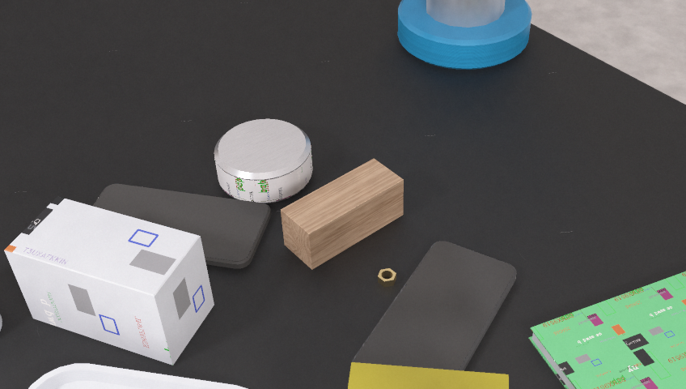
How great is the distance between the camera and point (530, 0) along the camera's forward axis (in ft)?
7.578

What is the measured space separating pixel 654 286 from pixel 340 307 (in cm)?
23.4

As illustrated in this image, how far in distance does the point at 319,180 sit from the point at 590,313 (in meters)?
0.265

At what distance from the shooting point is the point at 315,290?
64.6 centimetres

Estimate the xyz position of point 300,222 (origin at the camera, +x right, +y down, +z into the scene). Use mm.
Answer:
(-33, 22, 647)

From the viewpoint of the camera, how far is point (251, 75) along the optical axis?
87.8 cm

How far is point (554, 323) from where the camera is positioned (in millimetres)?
598

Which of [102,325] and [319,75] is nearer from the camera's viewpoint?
[102,325]

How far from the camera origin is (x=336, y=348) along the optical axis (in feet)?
1.978

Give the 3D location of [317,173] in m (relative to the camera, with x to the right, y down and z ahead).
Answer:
(-0.023, -0.019, 0.753)

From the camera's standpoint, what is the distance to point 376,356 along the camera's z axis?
587mm

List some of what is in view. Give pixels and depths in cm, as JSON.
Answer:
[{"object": "phone", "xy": [440, 310], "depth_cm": 61.6}, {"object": "block", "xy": [342, 212], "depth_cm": 65.3}]

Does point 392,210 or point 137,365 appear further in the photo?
point 392,210

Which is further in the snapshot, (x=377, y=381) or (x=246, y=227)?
(x=246, y=227)

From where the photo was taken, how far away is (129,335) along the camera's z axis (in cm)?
59.3

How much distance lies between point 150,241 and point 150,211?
12.8 centimetres

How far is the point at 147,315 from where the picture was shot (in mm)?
566

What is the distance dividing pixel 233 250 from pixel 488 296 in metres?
0.204
